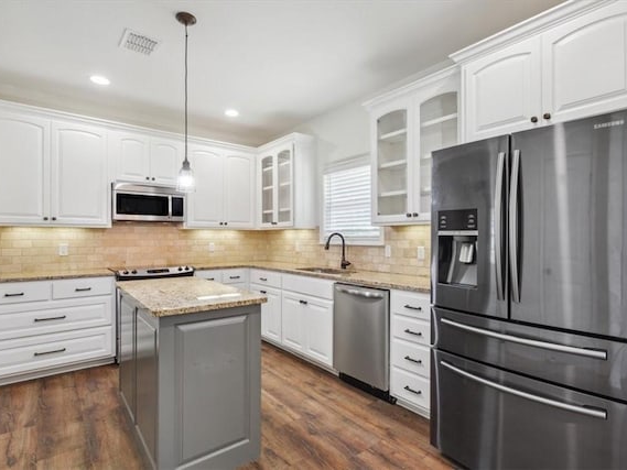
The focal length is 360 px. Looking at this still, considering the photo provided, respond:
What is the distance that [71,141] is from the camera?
3618 millimetres

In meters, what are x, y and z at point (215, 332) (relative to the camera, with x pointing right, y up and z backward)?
(-0.52, -0.52, -1.92)

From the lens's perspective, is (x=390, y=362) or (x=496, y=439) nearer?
(x=496, y=439)

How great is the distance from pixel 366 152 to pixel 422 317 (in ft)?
6.25

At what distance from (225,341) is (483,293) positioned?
4.60ft

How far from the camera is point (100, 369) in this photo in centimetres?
352

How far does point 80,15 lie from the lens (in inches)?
94.1

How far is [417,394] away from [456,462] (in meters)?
0.52

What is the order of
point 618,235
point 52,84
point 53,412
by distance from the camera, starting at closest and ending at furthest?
point 618,235 → point 53,412 → point 52,84

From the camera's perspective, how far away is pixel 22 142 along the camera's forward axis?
3365 millimetres

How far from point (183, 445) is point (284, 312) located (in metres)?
2.05

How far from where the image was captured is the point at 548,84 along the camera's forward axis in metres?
1.91

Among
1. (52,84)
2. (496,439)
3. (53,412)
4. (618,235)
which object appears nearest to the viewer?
(618,235)

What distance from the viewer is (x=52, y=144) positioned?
11.5ft

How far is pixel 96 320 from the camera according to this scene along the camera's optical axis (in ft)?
11.5

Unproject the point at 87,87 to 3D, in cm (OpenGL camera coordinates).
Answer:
(-221, 145, -353)

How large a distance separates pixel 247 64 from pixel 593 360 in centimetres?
309

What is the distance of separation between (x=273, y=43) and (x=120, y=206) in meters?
2.40

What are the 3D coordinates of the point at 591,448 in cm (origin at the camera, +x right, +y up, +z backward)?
(117, -90, -148)

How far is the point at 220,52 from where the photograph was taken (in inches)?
112

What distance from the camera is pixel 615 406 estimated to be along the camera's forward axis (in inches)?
56.4

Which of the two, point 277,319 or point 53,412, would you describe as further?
point 277,319
